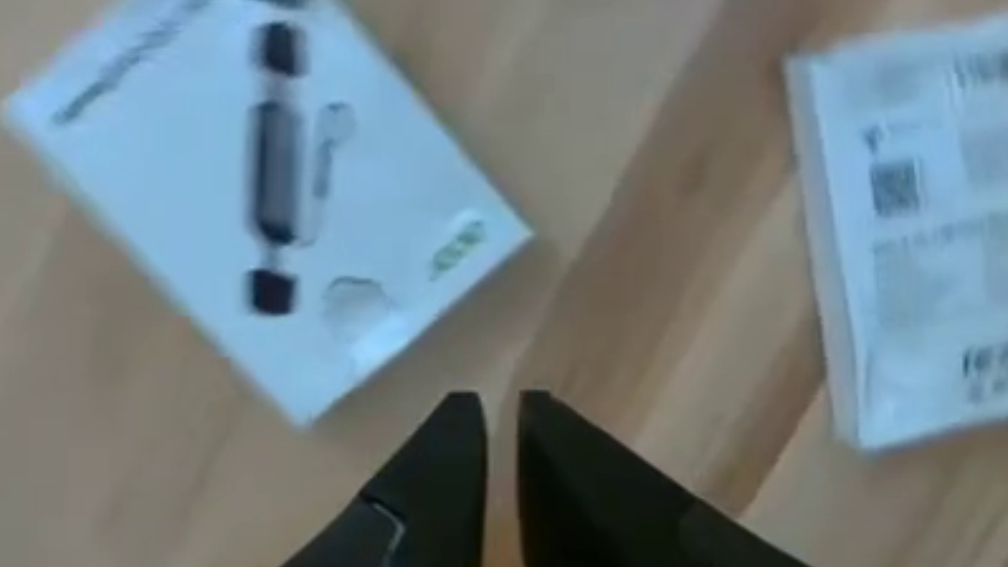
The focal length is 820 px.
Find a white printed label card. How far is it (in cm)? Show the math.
Location: (961, 211)
Endpoints: (940, 25), (996, 421)
Apparent span = sqrt((996 - 940)^2 + (421 - 25)^2) = 400 px
Physical span: about 11.8 cm
Distance from the camera = focal length * physical span / apparent span = 820 * 11.8 / 400 = 24.2 cm
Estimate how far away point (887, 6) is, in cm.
23.8
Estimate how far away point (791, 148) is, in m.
0.243
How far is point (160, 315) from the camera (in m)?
0.237
